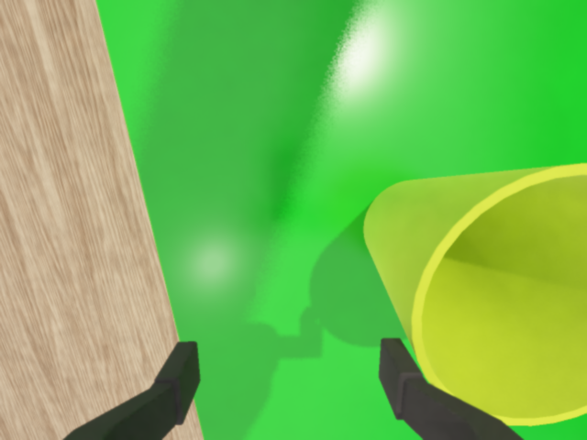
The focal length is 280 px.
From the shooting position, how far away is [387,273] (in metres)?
0.116

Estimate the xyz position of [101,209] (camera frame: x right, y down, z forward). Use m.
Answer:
(-0.737, -0.040, 1.057)

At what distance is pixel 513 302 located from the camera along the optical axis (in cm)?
13.3

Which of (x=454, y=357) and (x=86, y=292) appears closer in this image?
(x=454, y=357)

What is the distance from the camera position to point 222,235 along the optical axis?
0.182 meters

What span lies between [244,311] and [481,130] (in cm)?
19.5

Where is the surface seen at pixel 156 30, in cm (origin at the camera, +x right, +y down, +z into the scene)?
(-7.7, -10.6, 15.4)

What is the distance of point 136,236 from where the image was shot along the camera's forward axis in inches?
42.70

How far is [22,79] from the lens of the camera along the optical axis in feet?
3.107

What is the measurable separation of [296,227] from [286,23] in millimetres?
119

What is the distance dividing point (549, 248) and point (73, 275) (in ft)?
4.682

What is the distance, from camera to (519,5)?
0.156 meters

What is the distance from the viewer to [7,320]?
1.153 meters

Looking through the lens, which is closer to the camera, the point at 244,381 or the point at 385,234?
the point at 385,234

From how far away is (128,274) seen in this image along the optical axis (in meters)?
1.120

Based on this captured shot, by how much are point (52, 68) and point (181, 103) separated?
46.30 inches

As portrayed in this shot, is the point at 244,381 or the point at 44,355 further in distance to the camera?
the point at 44,355

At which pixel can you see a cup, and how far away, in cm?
(492, 285), 14.6 cm
